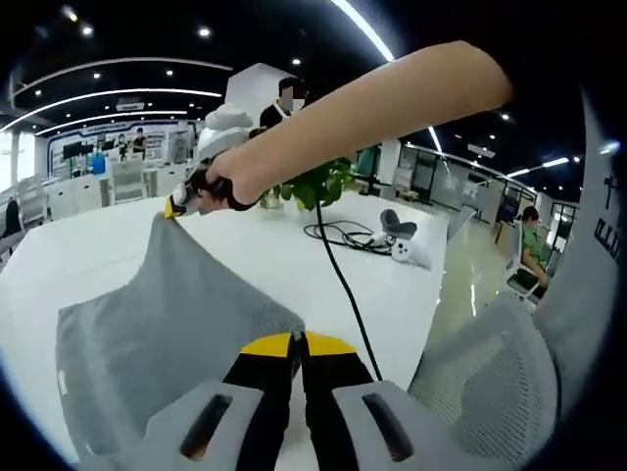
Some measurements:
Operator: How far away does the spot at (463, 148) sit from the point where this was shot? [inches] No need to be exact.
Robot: It's 173 inches away.
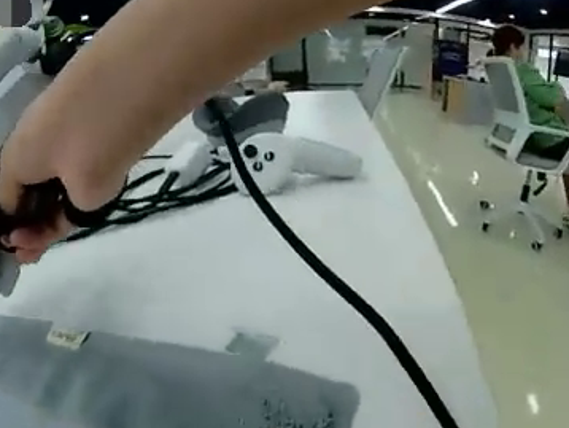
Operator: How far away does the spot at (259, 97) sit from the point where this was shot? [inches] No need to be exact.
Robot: It's 18 inches away.
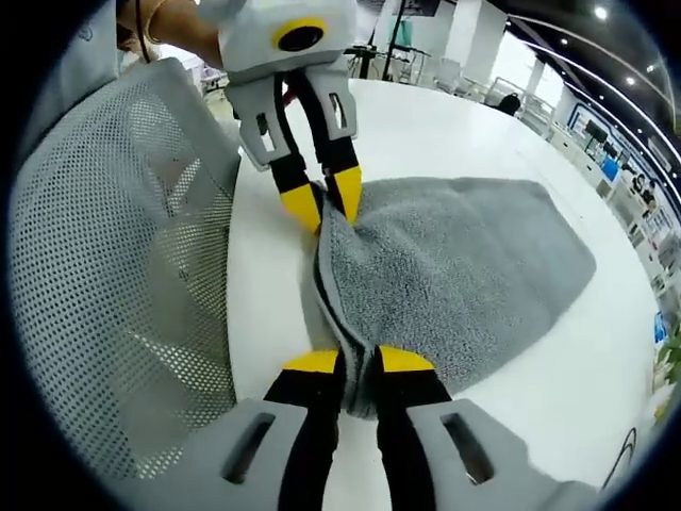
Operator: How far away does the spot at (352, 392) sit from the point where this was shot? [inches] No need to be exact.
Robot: It's 4 inches away.
